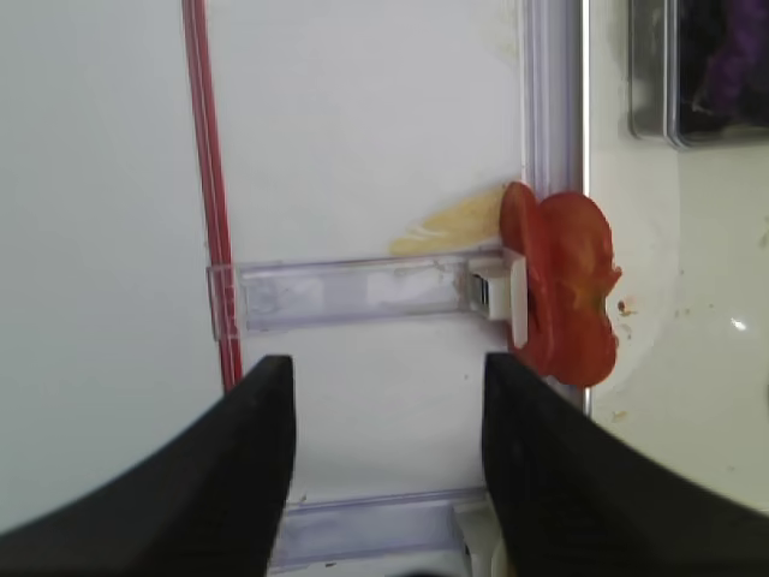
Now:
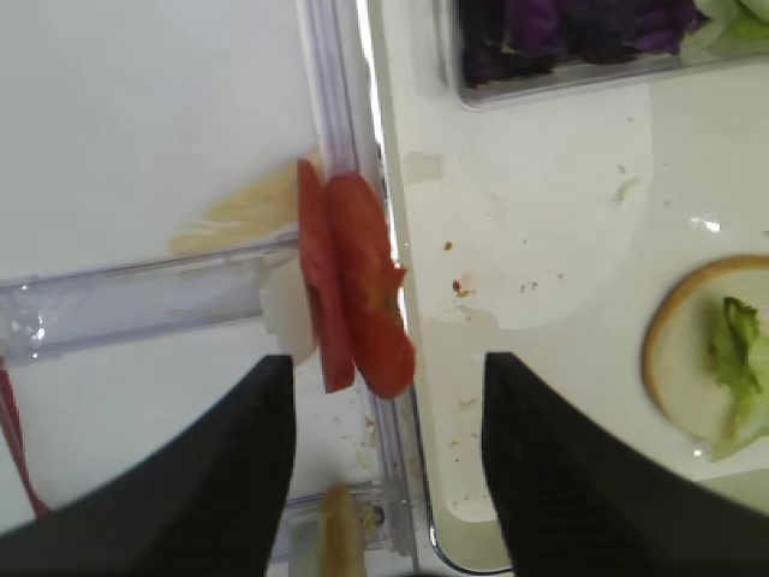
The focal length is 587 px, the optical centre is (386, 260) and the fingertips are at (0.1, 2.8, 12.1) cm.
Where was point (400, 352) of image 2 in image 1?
[606, 347]
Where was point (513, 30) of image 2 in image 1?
[709, 93]
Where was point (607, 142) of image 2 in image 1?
[758, 194]
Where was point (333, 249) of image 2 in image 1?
[549, 253]
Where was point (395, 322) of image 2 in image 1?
[603, 320]
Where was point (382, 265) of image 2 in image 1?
[596, 269]
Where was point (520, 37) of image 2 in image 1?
[713, 99]
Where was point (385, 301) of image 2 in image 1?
[594, 300]
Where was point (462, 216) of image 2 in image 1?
[630, 246]
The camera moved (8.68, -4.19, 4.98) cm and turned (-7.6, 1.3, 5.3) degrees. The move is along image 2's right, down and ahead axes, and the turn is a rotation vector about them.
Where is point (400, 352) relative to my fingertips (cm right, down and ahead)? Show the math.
Same point in image 1: (606, 347)
Lens distortion: small
Corrected for the turn = (606, 347) rotated by (7.6, -1.3, -5.3) degrees = (593, 249)
Disparity in x = 593 - 400 = 193 px
Pixels from centre = 593 - 386 = 207 px
Depth = (focal length * move right - pixels from centre * move ahead) / disparity = (587 * 8.68 - 207 * 4.98) / 193 = (5095.16 - 1030.86) / 193 = 4064.3 / 193 = 21.1 cm
Right of the camera = (x - centre x) * depth / focal length = (400 - 386) * 21.1 / 587 = 0.5 cm
Down from the camera = (y - centre y) * depth / focal length = (352 - 260) * 21.1 / 587 = 3.3 cm
From the fingertips = (right, down, depth) - fingertips = (0.5, 3.3, 21.1) - (0.1, 2.8, 12.1) = (0.4, 0.5, 9.0) cm
Would the fingertips close on that exact spot? no
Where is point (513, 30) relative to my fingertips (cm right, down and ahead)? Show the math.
Same point in image 1: (709, 93)
Lens distortion: small
Corrected for the turn = (709, 93) rotated by (7.6, -1.3, -5.3) degrees = (687, -23)
Disparity in x = 687 - 513 = 174 px
Pixels from centre = 687 - 386 = 301 px
Depth = (focal length * move right - pixels from centre * move ahead) / disparity = (587 * 8.68 - 301 * 4.98) / 174 = (5095.16 - 1498.98) / 174 = 3596.18 / 174 = 20.7 cm
Right of the camera = (x - centre x) * depth / focal length = (513 - 386) * 20.7 / 587 = 4.5 cm
Down from the camera = (y - centre y) * depth / focal length = (30 - 260) * 20.7 / 587 = -8.1 cm
From the fingertips = (right, down, depth) - fingertips = (4.5, -8.1, 20.7) - (0.1, 2.8, 12.1) = (4.4, -10.9, 8.6) cm
Would the fingertips close on that exact spot? no
